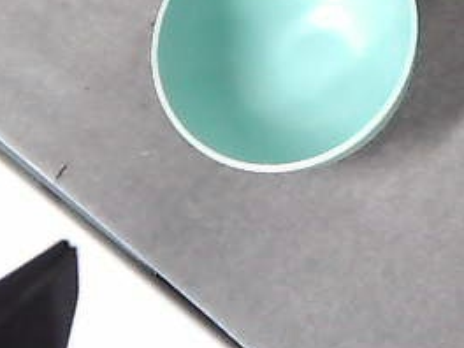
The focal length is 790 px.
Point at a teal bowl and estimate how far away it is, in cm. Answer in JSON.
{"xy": [285, 27], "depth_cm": 39.5}
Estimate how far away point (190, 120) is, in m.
0.343
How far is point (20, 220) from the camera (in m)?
0.416
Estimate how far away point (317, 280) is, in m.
0.356
